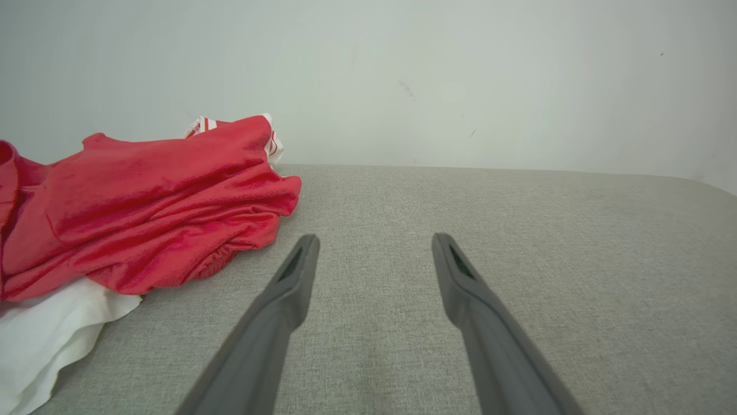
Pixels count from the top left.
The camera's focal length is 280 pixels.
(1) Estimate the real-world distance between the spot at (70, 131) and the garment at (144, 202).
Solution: Around 0.58 meters
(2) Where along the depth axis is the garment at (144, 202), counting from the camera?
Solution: Around 0.18 meters
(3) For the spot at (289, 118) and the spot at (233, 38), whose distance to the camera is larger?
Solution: The spot at (289, 118)
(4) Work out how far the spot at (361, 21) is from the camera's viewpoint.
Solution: Around 0.48 meters
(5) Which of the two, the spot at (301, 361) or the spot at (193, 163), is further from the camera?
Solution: The spot at (193, 163)
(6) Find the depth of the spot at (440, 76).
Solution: Around 0.54 meters
